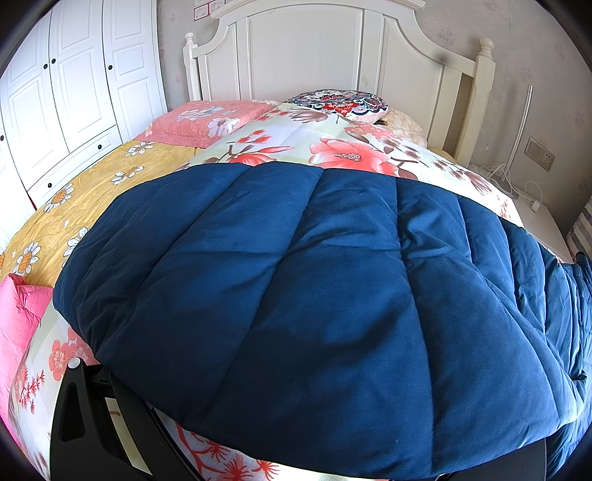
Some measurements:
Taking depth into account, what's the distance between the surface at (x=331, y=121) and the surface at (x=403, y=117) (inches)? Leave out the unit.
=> 25.4
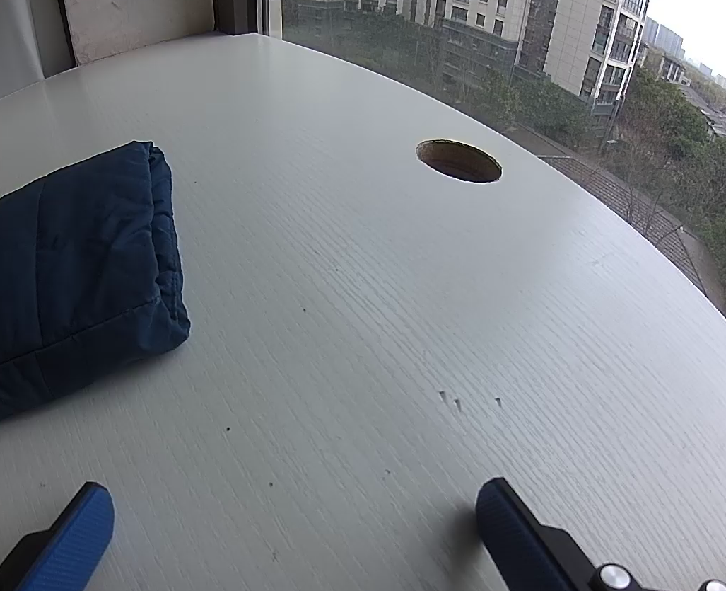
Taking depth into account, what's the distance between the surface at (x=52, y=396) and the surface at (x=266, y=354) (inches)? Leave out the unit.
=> 3.0
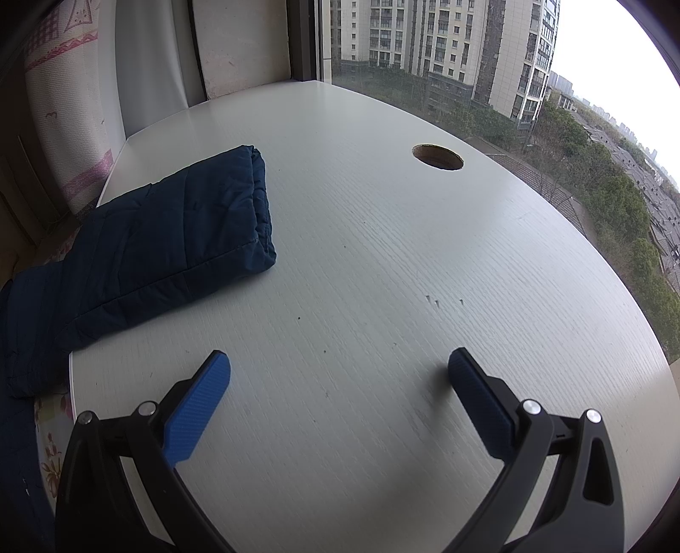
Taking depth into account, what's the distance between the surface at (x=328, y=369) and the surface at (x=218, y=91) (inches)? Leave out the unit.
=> 24.6
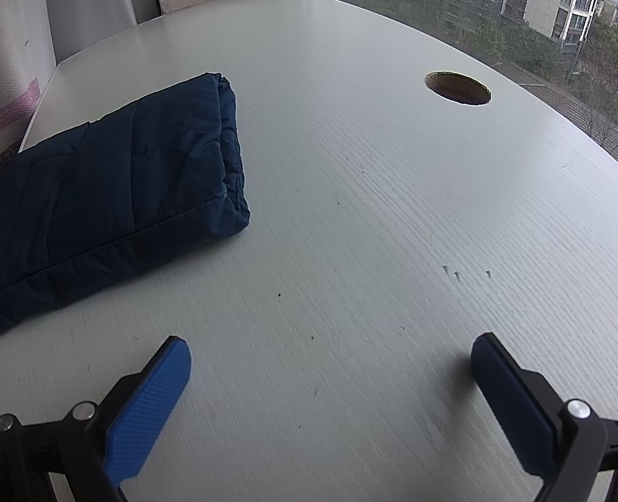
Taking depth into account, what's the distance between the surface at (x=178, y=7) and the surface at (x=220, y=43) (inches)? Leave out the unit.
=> 10.9
